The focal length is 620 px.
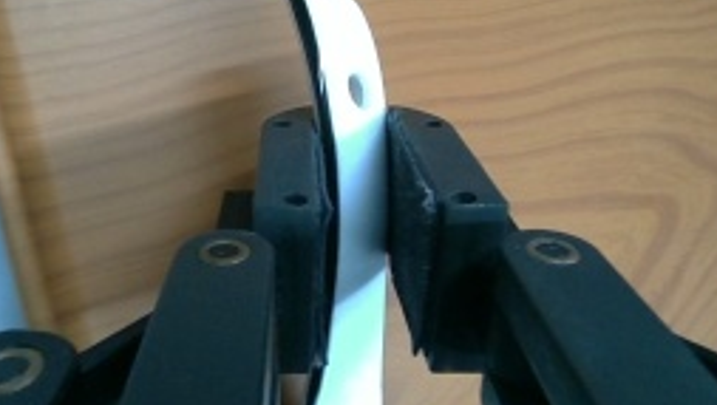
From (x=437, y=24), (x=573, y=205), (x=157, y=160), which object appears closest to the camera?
(x=157, y=160)

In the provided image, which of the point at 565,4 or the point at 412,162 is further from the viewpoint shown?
the point at 565,4

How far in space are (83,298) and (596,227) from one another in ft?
0.470

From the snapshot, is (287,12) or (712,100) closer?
(287,12)

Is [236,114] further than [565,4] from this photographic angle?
No

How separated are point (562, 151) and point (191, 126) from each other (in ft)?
0.365

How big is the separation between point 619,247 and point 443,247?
13.0 cm

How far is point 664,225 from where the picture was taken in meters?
0.210

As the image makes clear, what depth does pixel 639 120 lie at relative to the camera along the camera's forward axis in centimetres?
20.7

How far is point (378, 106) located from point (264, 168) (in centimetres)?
2.6

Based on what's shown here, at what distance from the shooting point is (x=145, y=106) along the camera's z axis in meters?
0.100

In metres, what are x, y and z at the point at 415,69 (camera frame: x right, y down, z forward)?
(0.013, -0.031, 0.141)

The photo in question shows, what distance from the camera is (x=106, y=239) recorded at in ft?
0.310

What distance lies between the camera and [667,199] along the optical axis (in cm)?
21.4

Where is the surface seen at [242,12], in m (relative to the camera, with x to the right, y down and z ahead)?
(-0.022, -0.036, 0.114)

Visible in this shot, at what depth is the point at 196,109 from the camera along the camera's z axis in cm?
10.6

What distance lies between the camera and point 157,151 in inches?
3.97

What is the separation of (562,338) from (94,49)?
0.081 m

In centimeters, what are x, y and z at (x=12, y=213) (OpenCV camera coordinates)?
(-4.7, 0.2, 8.0)

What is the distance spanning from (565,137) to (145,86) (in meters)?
0.121

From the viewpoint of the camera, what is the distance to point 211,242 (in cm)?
7.3

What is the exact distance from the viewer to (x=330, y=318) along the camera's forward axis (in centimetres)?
9.4

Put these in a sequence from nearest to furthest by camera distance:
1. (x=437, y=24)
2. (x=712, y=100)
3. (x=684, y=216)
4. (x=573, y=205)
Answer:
(x=437, y=24) < (x=573, y=205) < (x=684, y=216) < (x=712, y=100)
